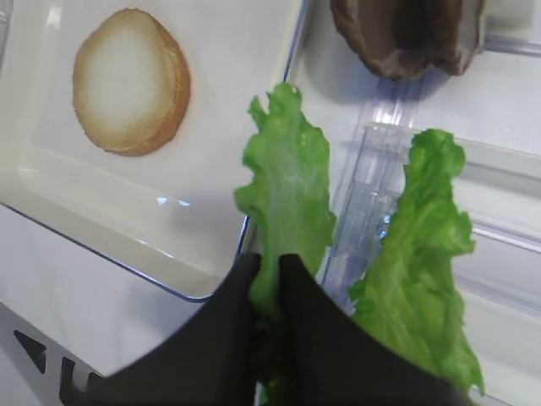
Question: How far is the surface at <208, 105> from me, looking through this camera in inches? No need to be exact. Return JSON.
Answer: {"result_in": 10}

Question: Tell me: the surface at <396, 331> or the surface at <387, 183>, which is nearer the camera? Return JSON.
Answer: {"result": "surface at <396, 331>"}

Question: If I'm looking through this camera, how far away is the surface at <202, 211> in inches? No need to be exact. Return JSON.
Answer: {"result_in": 11}

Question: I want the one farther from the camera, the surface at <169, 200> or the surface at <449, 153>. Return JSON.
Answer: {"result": "surface at <169, 200>"}

